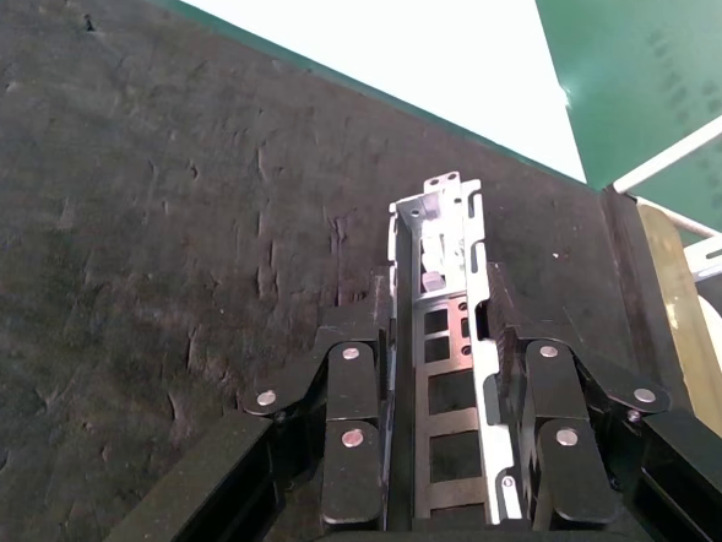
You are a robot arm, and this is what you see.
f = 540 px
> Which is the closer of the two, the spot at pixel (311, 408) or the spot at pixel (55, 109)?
the spot at pixel (311, 408)
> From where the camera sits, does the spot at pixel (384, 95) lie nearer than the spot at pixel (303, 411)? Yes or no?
no
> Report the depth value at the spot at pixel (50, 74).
15.1 cm
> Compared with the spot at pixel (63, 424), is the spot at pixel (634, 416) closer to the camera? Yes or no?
yes
